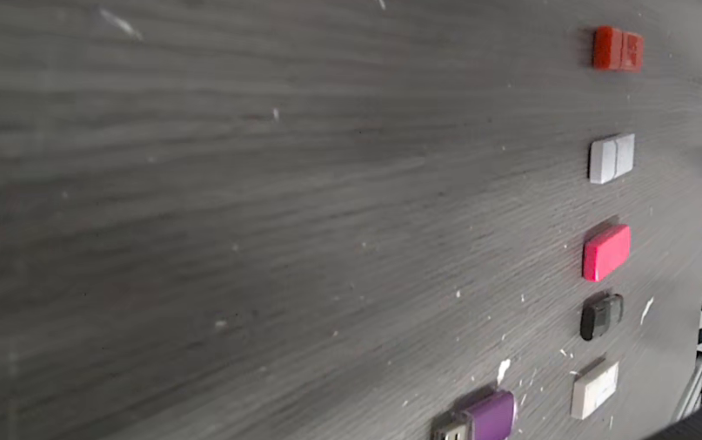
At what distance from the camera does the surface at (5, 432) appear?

Approximately 94 millimeters.

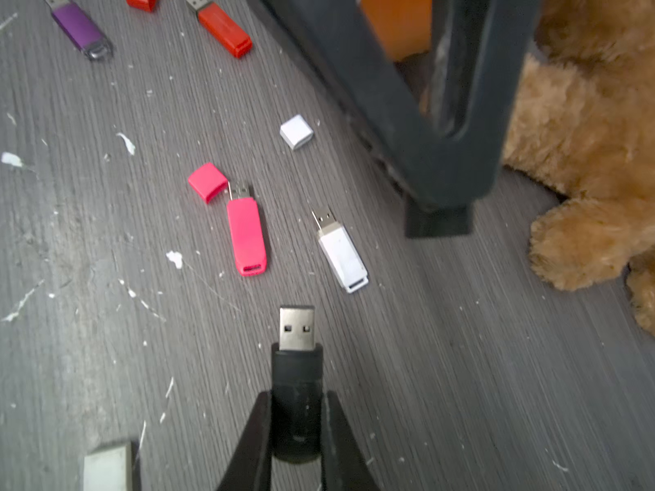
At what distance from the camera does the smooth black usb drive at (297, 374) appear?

Approximately 85 millimeters.

